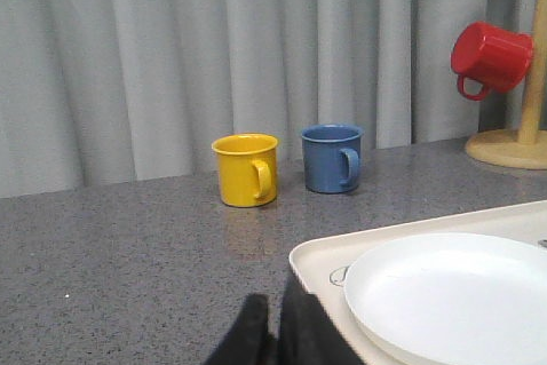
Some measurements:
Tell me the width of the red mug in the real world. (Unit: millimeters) 92
